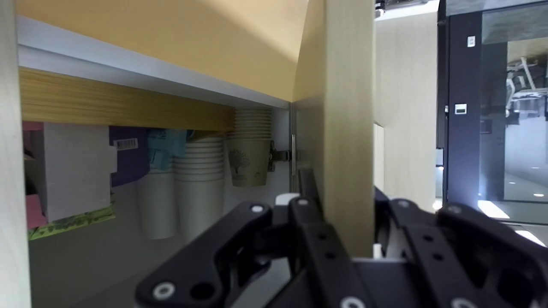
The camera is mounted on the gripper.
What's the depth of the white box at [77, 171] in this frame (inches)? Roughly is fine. 10
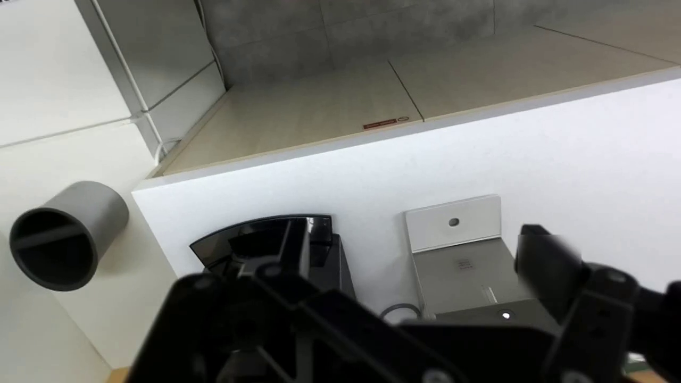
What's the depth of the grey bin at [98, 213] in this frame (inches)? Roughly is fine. 31
